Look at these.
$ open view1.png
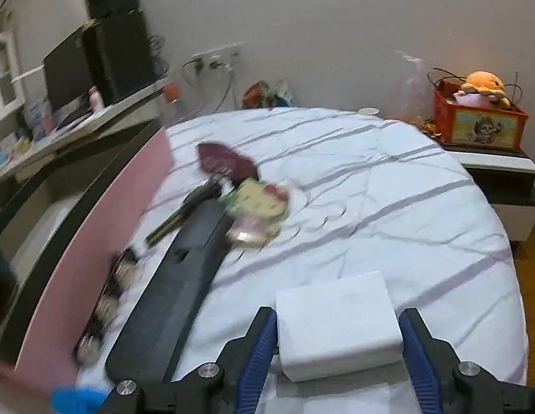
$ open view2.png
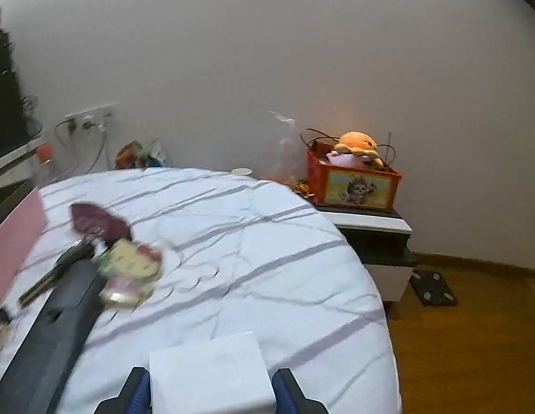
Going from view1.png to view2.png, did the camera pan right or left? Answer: Right.
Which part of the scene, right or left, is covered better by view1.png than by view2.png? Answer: Left.
